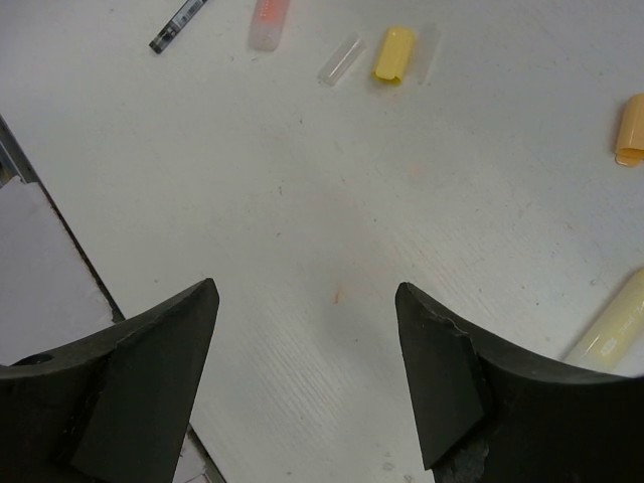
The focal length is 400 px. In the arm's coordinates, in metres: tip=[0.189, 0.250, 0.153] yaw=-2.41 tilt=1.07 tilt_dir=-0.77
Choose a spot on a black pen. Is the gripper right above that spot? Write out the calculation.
Black pen: pixel (164, 35)
Going straight down, the gripper lands at: (339, 303)
Error right in the image: about -0.142 m
Error up in the image: about 0.218 m
Image right, in the arm's axes = (cos(yaw), sin(yaw)) = (cos(-2.41), sin(-2.41)) = (-0.744, -0.668)
Image up, in the arm's axes = (-sin(yaw), cos(yaw)) = (0.668, -0.744)
Move = error right * image right + error up * image up = -0.142 * (-0.744, -0.668) + 0.218 * (0.668, -0.744) = (0.251, -0.067) m
New position = tip + move = (0.189, 0.250) + (0.251, -0.067) = (0.440, 0.183) m
Distance to move = sqrt(0.251^2 + (-0.067)^2) = 0.260 m
Lined up (within 0.02 m)? 0.260 >= 0.02, so no
